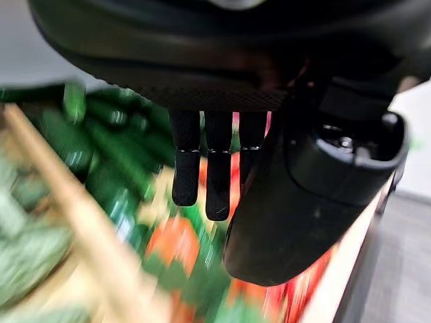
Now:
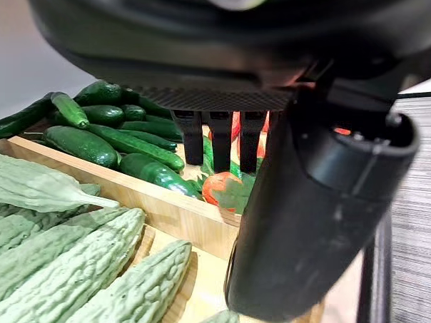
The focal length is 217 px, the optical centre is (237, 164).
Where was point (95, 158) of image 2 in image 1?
[66, 154]
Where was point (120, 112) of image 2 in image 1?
[124, 116]
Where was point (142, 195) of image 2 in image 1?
[74, 217]
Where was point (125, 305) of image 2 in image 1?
out of view
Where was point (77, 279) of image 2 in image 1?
out of view
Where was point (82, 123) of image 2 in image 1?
[78, 115]
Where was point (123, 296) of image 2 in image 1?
out of view
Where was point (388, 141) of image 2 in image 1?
on the gripper
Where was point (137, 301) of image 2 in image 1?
out of view
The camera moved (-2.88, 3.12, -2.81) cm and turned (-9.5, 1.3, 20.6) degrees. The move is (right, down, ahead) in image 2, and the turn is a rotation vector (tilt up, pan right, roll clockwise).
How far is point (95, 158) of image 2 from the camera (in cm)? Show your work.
Same point in image 1: (66, 154)
Lens distortion: small
With the camera's turn undone = (66, 154) rotated by (9.5, -1.3, -20.6) degrees = (60, 181)
Disparity in x = 60 - 95 = -35 px
Pixels from centre = 60 - 237 = -177 px
Depth = (focal length * move right - pixels from centre * move ahead) / disparity = (217 * (-2.88) - (-177) * (-2.81)) / (-35) = (-624.96 - 497.37) / (-35) = -1122.33 / (-35) = 32.1 cm
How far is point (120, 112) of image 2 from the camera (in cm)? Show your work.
Same point in image 1: (124, 116)
Lens distortion: small
With the camera's turn undone = (124, 116) rotated by (9.5, -1.3, -20.6) degrees = (97, 123)
Disparity in x = 97 - 120 = -23 px
Pixels from centre = 97 - 237 = -140 px
Depth = (focal length * move right - pixels from centre * move ahead) / disparity = (217 * (-2.88) - (-140) * (-2.81)) / (-23) = (-624.96 - 393.4) / (-23) = -1018.36 / (-23) = 44.3 cm
